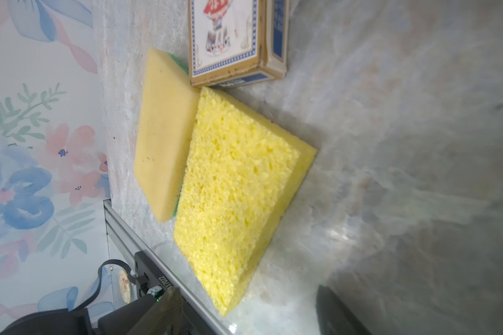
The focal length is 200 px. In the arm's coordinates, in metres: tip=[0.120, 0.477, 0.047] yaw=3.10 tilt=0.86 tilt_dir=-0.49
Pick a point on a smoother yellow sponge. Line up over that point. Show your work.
Smoother yellow sponge: at (161, 135)
Going straight down, the gripper lands at: (284, 272)
Error right in the image ~ -0.098 m
Error up in the image ~ 0.075 m
Image right, in the arm's axes = (cos(yaw), sin(yaw)) = (cos(3.10), sin(3.10)) = (-0.999, 0.042)
Image up, in the arm's axes = (-sin(yaw), cos(yaw)) = (-0.042, -0.999)
Move = error right * image right + error up * image up = -0.098 * (-0.999, 0.042) + 0.075 * (-0.042, -0.999) = (0.095, -0.079) m
Target = tip + move = (0.120, 0.477) + (0.095, -0.079) = (0.215, 0.398) m
Distance to move = sqrt(0.095**2 + (-0.079)**2) = 0.124 m
Lined up already (within 0.02 m)? 0.124 >= 0.02, so no
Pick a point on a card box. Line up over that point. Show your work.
Card box: at (234, 41)
Going straight down, the gripper lands at: (284, 272)
Error right in the image ~ -0.016 m
Error up in the image ~ 0.111 m
Image right, in the arm's axes = (cos(yaw), sin(yaw)) = (cos(3.10), sin(3.10)) = (-0.999, 0.042)
Image up, in the arm's axes = (-sin(yaw), cos(yaw)) = (-0.042, -0.999)
Move = error right * image right + error up * image up = -0.016 * (-0.999, 0.042) + 0.111 * (-0.042, -0.999) = (0.011, -0.112) m
Target = tip + move = (0.120, 0.477) + (0.011, -0.112) = (0.131, 0.365) m
Distance to move = sqrt(0.011**2 + (-0.112)**2) = 0.113 m
Lined up already (within 0.02 m)? 0.113 >= 0.02, so no
